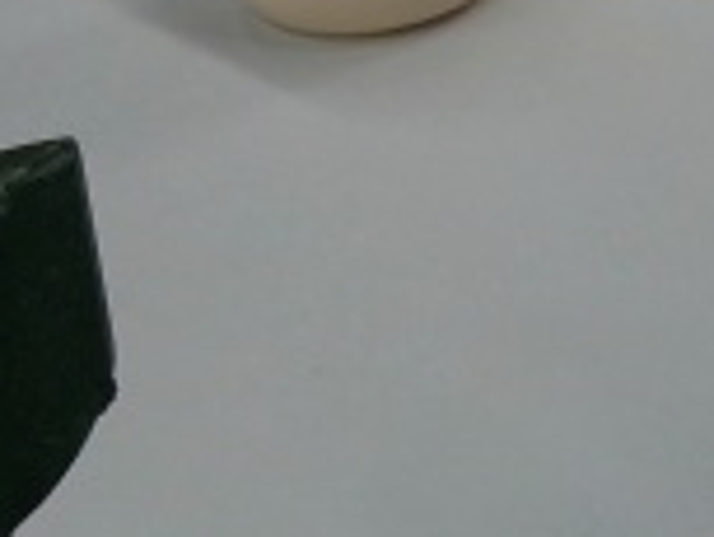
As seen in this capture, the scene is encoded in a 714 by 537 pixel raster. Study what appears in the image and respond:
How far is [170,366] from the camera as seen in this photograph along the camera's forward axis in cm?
24.0

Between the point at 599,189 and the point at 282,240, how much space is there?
8.4cm

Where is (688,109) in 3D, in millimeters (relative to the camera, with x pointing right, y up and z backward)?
(98, 47, -287)

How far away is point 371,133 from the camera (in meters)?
0.304

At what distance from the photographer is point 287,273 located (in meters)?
0.258

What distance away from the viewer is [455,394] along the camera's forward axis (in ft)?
0.711

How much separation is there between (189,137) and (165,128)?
1.1 centimetres

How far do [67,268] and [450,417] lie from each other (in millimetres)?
133

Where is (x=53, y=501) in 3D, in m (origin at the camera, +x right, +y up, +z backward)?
(-0.058, -0.045, -0.215)

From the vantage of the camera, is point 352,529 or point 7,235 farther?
point 352,529

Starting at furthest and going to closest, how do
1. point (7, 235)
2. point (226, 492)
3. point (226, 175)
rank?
point (226, 175)
point (226, 492)
point (7, 235)

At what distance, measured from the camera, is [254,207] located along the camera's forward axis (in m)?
0.283

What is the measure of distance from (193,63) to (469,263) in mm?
151

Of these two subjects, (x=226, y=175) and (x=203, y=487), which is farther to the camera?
(x=226, y=175)

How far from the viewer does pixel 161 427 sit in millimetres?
226

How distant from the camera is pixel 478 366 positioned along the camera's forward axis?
0.222 metres

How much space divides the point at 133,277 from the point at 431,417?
93 millimetres

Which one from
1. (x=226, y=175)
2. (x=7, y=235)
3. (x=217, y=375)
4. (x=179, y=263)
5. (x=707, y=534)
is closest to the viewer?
(x=7, y=235)

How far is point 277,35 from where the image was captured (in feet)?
1.195

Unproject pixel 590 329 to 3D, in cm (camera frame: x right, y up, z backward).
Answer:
(5.3, -1.4, -22.5)

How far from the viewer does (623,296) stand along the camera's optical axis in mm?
231

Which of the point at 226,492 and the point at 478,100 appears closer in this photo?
the point at 226,492

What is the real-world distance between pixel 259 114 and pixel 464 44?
74 millimetres
